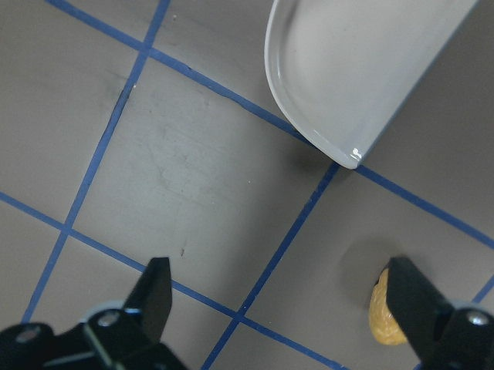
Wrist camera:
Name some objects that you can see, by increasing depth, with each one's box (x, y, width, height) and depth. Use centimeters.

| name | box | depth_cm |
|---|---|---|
| white plastic tray | [265, 0, 211, 169] | 38.8 |
| yellow potato | [369, 269, 39, 76] | 42.2 |

